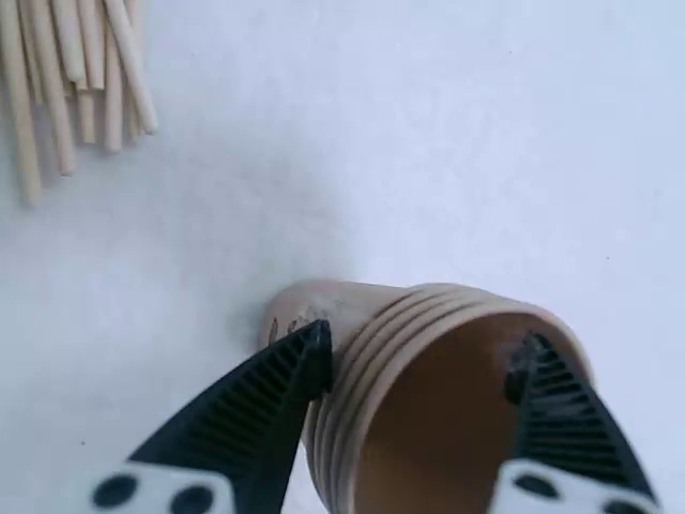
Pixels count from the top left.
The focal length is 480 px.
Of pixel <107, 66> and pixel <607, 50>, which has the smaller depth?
Pixel <107, 66>.
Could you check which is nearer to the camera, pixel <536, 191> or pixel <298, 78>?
Pixel <298, 78>.
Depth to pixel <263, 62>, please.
0.200 m.
